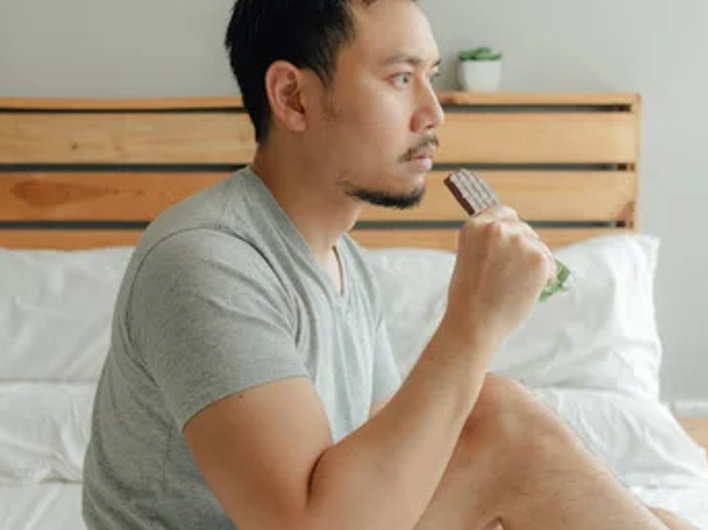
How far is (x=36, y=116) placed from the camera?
9.92ft

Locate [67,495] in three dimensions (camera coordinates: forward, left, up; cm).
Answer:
(238, 51, -41)

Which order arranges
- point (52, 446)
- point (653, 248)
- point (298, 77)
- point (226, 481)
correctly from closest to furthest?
point (226, 481) → point (298, 77) → point (52, 446) → point (653, 248)

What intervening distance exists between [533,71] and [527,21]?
112 mm

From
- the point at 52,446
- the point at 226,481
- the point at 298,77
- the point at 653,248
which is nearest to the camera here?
the point at 226,481

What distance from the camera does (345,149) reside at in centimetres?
152

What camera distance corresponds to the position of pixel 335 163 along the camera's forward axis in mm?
1526

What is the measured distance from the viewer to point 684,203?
3.17 metres

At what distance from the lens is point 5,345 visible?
273 centimetres

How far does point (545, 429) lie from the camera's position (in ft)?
4.66

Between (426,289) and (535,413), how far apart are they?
1.34 metres

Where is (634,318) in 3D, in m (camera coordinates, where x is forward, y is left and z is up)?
(2.81, -0.57, -0.11)

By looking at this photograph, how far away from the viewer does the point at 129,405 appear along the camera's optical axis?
1.44 m

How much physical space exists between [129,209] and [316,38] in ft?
5.26

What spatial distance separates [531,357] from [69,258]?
38.6 inches

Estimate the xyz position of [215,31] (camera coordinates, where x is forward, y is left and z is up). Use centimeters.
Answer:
(310, 32, 53)

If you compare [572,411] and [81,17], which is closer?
[572,411]

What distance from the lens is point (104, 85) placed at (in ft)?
10.1

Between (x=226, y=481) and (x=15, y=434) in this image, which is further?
(x=15, y=434)

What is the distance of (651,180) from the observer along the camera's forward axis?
316 cm

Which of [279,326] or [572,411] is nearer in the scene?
[279,326]

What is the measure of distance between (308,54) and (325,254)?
0.24 m

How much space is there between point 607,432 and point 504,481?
117 cm
